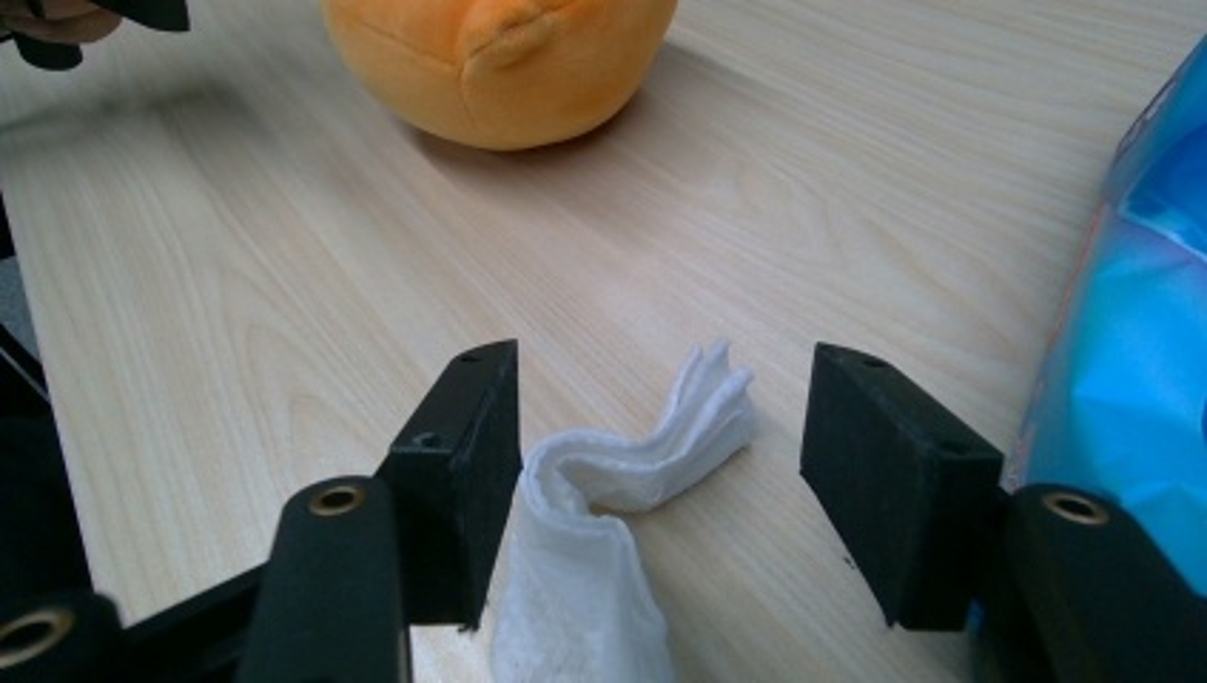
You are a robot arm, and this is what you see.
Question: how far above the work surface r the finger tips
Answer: 6 cm

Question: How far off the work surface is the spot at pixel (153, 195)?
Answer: 0 cm

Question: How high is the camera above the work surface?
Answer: 16 cm

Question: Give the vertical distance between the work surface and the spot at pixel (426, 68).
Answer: 6 cm

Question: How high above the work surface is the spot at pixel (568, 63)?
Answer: 5 cm

